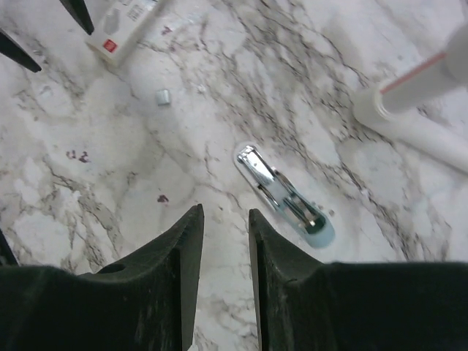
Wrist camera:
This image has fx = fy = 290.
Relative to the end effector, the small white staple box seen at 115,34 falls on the left.
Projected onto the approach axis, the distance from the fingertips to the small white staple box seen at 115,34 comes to 160 mm.
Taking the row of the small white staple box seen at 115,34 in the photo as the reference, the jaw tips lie below it.
